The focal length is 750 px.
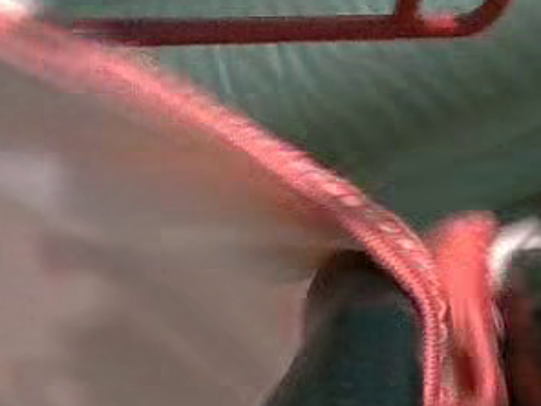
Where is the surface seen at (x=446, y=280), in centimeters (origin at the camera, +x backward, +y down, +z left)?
(-8.0, 0.9, -1.9)

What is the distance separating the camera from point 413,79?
57.6 centimetres

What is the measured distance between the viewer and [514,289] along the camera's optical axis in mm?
79

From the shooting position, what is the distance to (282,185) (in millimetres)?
85

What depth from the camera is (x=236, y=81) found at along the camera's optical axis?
0.61 metres

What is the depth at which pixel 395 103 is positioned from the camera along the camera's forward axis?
23.11 inches

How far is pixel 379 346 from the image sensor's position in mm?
68

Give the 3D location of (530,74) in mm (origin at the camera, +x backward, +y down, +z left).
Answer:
(-572, -104, -208)

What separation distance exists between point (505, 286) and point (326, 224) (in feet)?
0.07

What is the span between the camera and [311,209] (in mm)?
86

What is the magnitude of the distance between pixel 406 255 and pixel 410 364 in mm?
16

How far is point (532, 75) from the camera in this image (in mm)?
574

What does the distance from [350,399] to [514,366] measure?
2.1 cm

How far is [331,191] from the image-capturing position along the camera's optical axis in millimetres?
85

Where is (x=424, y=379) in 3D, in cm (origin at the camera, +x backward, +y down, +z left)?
(-6.8, 1.7, -1.5)
